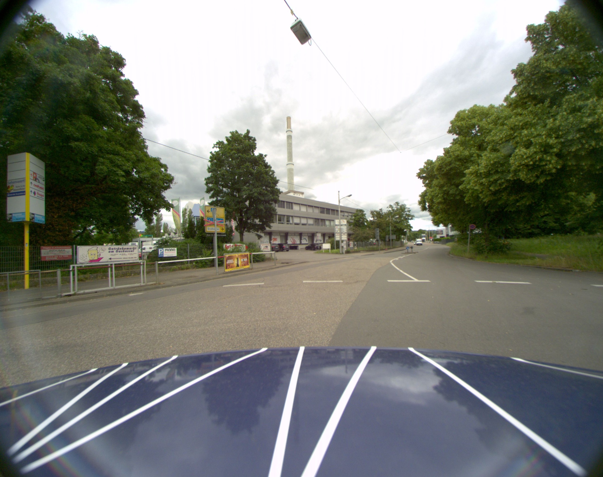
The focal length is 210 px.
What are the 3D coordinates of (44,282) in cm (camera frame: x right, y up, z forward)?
(-1055, -171, 864)

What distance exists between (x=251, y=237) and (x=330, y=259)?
2443cm

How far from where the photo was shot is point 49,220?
1009 centimetres

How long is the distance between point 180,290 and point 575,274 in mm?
17714

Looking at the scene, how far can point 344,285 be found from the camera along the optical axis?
835cm

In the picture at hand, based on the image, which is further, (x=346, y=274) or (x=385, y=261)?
(x=385, y=261)

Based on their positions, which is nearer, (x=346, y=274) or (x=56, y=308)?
(x=56, y=308)

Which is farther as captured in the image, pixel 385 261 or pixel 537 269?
pixel 385 261

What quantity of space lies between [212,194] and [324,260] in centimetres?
1241

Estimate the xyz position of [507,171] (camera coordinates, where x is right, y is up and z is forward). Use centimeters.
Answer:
(1038, 351, 1070)

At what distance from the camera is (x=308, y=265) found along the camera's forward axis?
1749 cm

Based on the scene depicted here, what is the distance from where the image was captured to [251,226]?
22.0 metres

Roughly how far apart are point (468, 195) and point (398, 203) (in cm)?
5977

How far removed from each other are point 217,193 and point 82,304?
38.9 feet

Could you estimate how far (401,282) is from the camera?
8626 millimetres

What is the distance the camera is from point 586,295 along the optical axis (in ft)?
20.1

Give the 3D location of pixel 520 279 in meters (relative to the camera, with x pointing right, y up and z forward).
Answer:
(9.20, -1.62, 8.95)

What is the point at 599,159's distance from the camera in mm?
8856

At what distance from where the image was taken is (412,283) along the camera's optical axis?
8407mm

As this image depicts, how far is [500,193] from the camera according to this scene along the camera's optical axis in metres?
11.4

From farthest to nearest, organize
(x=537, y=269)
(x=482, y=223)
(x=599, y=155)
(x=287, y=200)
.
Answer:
(x=287, y=200) > (x=482, y=223) > (x=537, y=269) > (x=599, y=155)

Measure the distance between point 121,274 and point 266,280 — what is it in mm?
7604

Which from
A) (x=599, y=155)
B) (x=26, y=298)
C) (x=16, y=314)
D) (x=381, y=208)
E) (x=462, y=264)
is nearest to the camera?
(x=16, y=314)
